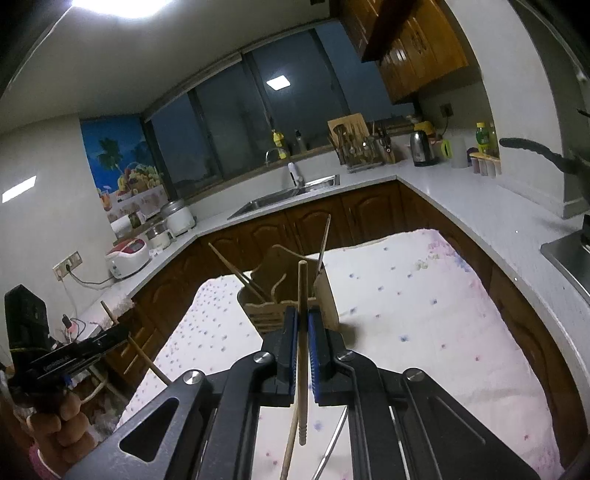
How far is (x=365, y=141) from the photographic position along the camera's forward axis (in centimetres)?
147.2

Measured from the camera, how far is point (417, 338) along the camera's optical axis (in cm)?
32.9

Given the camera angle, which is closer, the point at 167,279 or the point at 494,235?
the point at 494,235

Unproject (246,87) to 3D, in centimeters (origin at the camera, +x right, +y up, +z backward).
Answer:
(-49.9, 155.7, -168.2)

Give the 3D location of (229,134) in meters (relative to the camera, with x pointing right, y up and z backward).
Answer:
(-0.683, 1.144, -1.921)

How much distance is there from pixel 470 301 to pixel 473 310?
0.93 inches

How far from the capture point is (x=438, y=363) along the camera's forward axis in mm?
268

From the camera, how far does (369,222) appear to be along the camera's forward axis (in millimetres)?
1368

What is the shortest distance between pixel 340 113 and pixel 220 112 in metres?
1.157

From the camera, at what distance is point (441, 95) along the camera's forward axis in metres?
1.075

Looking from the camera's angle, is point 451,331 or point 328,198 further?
point 328,198

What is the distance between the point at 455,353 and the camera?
26.8cm

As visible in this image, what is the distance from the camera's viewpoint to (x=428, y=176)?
3.166 feet

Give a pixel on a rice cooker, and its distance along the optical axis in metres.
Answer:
(127, 256), 1.154 metres

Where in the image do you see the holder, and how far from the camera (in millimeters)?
(325, 295), 365 millimeters

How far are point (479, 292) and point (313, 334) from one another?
42.7cm

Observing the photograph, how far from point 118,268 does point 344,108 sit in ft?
7.132

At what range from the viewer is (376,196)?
1288 millimetres

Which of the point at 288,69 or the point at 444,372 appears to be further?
the point at 288,69
